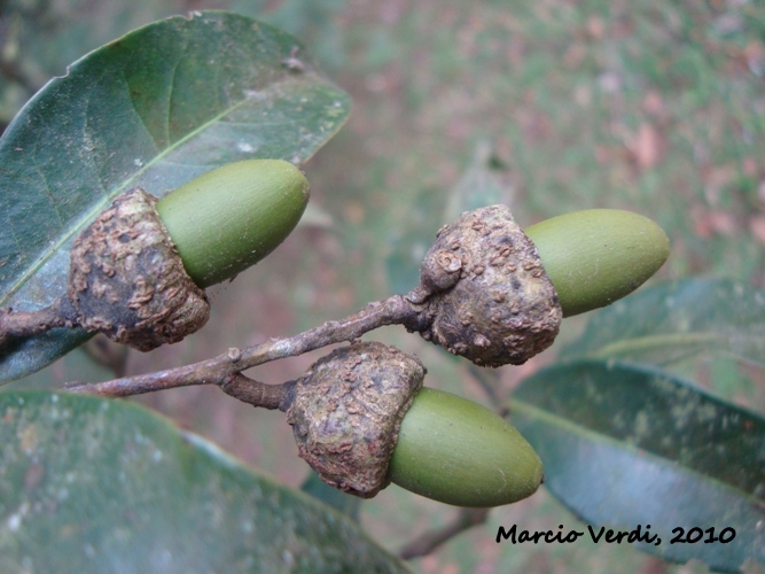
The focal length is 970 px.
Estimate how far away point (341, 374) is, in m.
0.110
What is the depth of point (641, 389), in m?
0.136
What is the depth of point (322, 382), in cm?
11.1
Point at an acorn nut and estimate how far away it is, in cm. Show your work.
Location: (404, 432)
Opposite edges: (294, 390), (539, 482)
Apparent span = √((539 − 294)² + (482 − 390)²) = 262 px
Actual span ≈ 2.9 cm
Distance = focal length × actual span ÷ apparent span = 970 × 2.9 ÷ 262 = 10.7 cm
